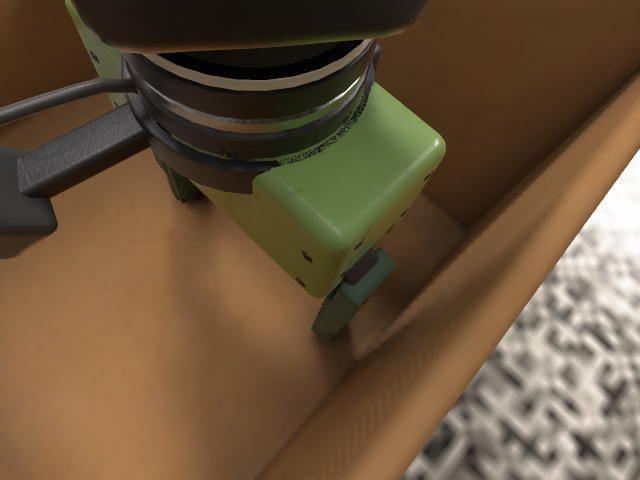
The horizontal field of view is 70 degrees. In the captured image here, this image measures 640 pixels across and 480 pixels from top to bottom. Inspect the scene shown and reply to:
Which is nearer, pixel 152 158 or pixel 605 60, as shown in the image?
pixel 605 60

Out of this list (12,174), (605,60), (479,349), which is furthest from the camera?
(605,60)

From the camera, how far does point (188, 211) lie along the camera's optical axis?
27.3 cm

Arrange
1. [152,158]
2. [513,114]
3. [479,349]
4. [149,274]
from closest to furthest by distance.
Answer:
[479,349]
[513,114]
[149,274]
[152,158]

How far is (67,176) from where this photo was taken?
11.6 cm

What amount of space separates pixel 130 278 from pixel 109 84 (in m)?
0.17

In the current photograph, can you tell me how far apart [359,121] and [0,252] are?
3.95 inches

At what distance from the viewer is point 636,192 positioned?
0.33 m

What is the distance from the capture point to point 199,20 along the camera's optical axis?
0.250ft

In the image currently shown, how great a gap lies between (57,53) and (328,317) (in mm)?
220

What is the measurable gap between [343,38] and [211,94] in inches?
1.12

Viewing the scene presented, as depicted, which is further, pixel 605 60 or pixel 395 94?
pixel 395 94

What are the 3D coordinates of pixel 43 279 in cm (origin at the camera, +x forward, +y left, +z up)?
(24.8, 15.0, -2.1)

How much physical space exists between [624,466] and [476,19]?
251mm

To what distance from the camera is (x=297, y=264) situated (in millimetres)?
140

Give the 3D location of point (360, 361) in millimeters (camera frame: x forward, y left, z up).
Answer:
(230, -20, -61)

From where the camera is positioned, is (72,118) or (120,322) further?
(72,118)

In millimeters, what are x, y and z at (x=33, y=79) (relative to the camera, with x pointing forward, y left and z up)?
(265, 166, 93)

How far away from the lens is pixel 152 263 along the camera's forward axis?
258mm

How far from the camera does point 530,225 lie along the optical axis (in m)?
0.11

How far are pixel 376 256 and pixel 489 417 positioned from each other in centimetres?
14.6

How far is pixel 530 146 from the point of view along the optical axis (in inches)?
8.24

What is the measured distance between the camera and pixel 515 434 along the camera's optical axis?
25.5 centimetres
